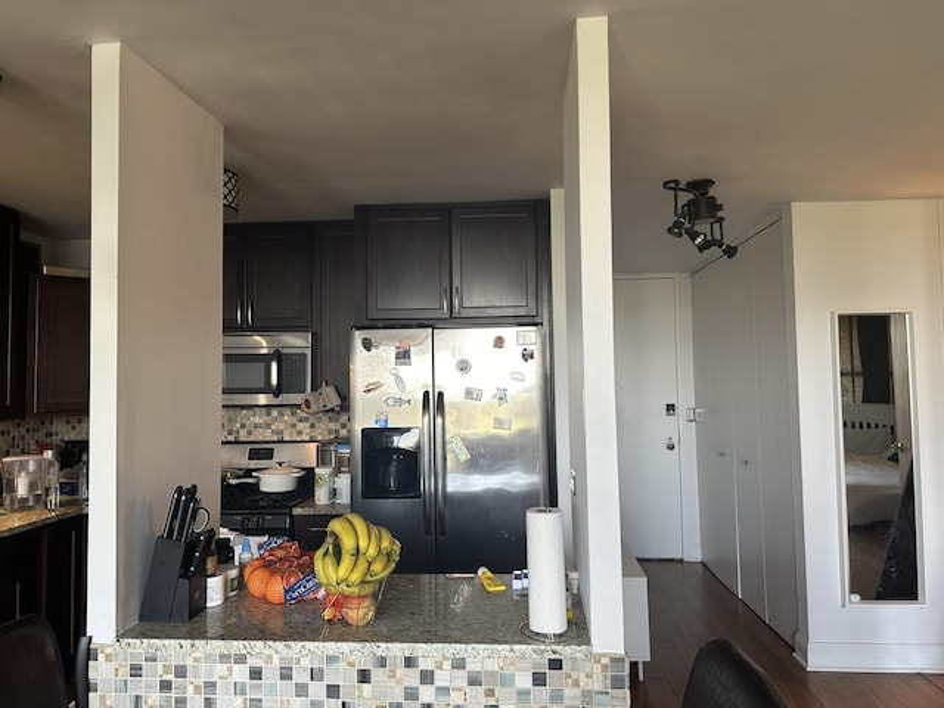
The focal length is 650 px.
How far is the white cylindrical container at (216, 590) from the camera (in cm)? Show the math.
Edges: (215, 573), (215, 607)
Physical size ≈ 9.4 cm
Size in pixels = 607 − 573 = 34 px
Depth = focal length × physical size ÷ size in pixels = 650 × 9.4 ÷ 34 = 179.7 cm
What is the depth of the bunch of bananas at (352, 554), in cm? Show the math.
Edges: (314, 554), (401, 554)
Physical size ≈ 22.0 cm
Size in pixels = 401 − 314 = 87 px
Depth = focal length × physical size ÷ size in pixels = 650 × 22.0 ÷ 87 = 164.4 cm
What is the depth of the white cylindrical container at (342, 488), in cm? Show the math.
Edges: (342, 472), (342, 505)
Physical size ≈ 16.7 cm
Size in pixels = 505 − 472 = 33 px
Depth = focal length × physical size ÷ size in pixels = 650 × 16.7 ÷ 33 = 328.9 cm
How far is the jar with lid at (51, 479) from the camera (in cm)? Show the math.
Edges: (50, 448), (53, 510)
Physical size ≈ 28.8 cm
Size in pixels = √((53 − 50)² + (510 − 448)²) = 62 px
Depth = focal length × physical size ÷ size in pixels = 650 × 28.8 ÷ 62 = 301.9 cm
